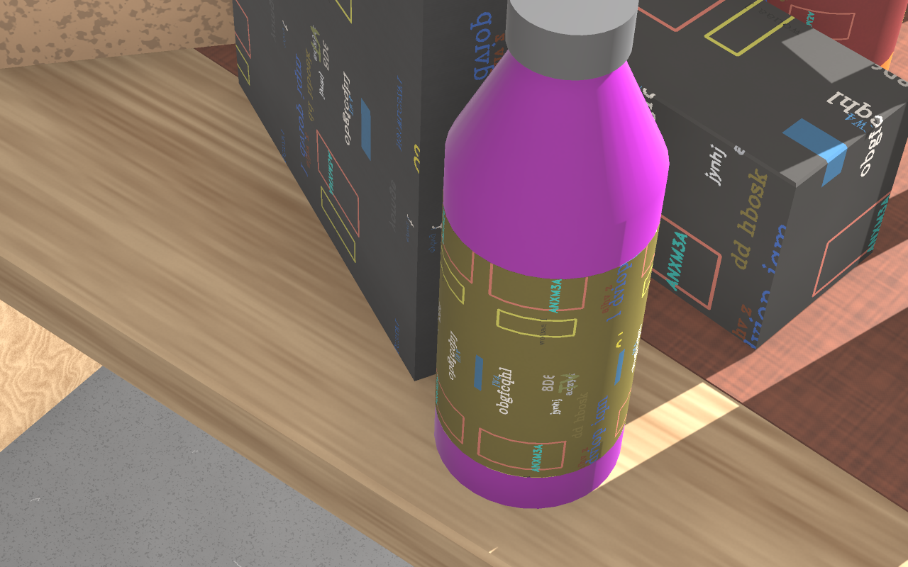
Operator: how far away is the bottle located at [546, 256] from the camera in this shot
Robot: about 40.3 centimeters
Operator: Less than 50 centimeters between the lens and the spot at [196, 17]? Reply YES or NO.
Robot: NO
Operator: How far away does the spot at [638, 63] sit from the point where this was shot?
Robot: about 50.4 centimeters
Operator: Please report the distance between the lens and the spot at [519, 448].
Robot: about 45.8 centimeters
